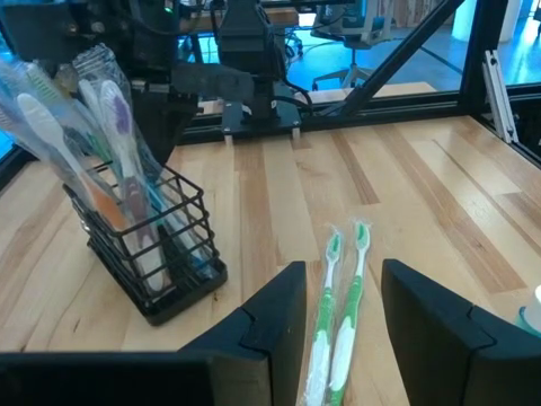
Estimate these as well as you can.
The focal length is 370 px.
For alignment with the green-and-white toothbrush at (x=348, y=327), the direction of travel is right.
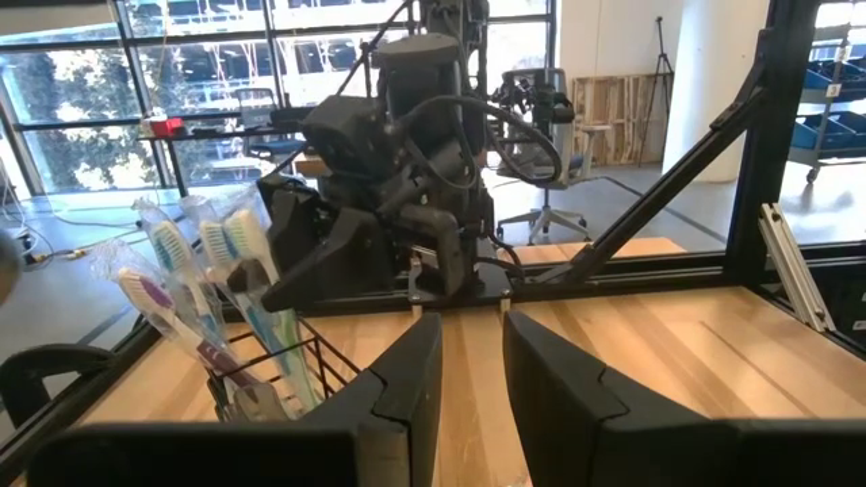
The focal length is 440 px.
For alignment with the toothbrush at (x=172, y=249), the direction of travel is left.
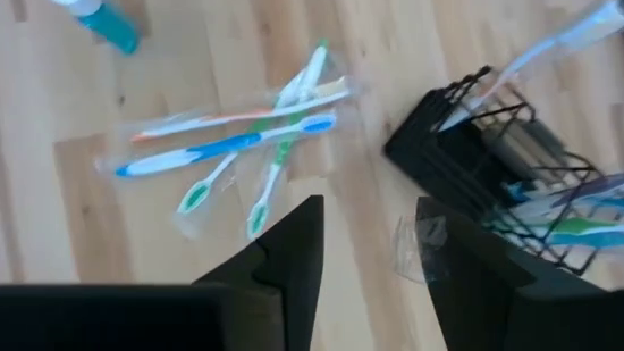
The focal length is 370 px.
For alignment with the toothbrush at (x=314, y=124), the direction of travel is left.
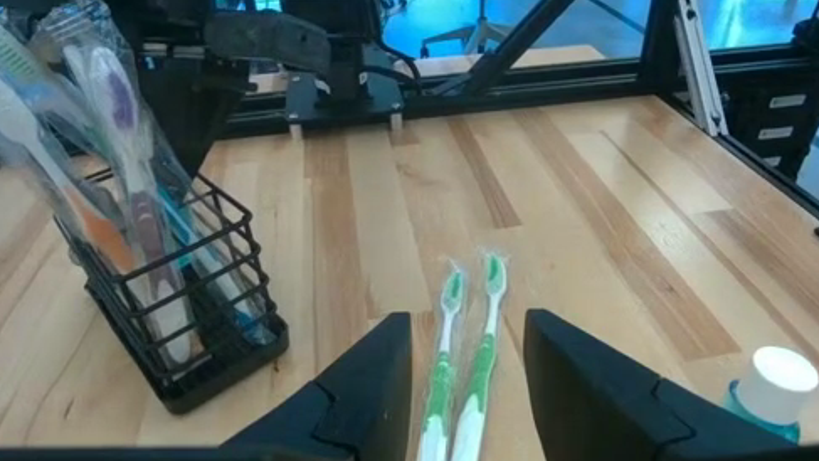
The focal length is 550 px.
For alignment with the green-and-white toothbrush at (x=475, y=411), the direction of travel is right.
